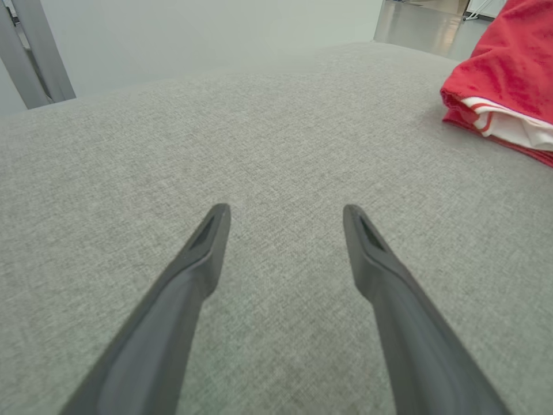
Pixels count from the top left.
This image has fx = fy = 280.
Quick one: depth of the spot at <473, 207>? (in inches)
around 6.6 inches
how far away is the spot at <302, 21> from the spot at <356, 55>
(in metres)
around 0.430 metres
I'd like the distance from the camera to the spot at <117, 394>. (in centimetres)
around 5.3 centimetres
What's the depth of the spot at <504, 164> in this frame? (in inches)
around 8.3 inches
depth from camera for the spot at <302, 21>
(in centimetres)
around 74.7 centimetres
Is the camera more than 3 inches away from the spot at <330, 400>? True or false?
true
